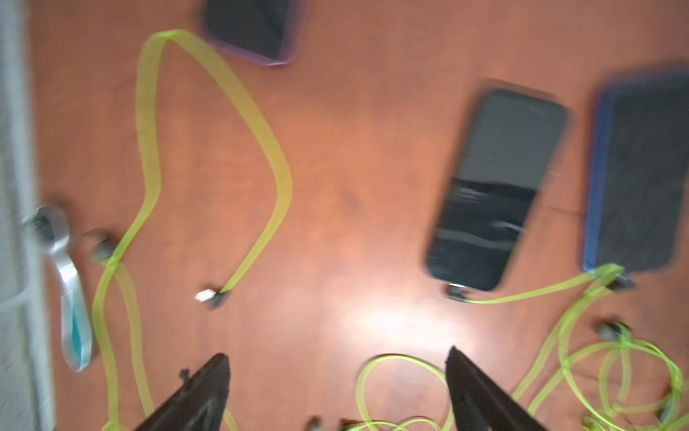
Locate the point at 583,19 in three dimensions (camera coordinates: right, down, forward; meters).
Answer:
(0.180, -0.140, 0.178)

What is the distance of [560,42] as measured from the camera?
0.18m

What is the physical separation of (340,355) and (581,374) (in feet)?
0.78

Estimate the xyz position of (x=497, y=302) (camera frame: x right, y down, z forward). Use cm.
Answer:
(14.8, 7.0, 22.5)

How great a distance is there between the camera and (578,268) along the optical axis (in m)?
0.22

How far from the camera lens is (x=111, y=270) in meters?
0.24

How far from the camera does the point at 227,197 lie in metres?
0.22

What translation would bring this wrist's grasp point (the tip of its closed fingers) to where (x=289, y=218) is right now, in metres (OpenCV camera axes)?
(-0.046, -0.053, 0.123)

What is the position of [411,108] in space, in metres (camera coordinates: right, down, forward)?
(0.058, -0.086, 0.195)

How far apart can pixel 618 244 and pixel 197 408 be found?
31.3 cm

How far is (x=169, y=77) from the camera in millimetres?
197

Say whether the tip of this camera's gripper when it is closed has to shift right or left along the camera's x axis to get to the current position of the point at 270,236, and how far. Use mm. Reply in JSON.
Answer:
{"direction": "left", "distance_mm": 63}

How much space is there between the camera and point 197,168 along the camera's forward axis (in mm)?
212

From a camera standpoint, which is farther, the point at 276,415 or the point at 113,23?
the point at 276,415

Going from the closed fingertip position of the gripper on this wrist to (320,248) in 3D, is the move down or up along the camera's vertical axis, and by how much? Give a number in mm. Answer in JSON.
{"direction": "up", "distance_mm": 27}

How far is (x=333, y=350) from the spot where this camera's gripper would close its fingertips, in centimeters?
16.4

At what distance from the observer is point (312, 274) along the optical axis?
8.99 inches

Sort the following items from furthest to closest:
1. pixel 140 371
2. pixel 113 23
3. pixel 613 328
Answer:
pixel 140 371
pixel 613 328
pixel 113 23

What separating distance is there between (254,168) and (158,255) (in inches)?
4.96

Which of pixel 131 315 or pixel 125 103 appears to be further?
pixel 131 315

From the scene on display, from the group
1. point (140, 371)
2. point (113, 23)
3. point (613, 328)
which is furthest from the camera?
point (140, 371)

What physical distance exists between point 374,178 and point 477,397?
0.521ft

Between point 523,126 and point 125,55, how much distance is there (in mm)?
323

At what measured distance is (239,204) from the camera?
8.57 inches

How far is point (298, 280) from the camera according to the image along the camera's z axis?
230 mm

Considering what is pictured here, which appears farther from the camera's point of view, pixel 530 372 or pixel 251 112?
pixel 530 372
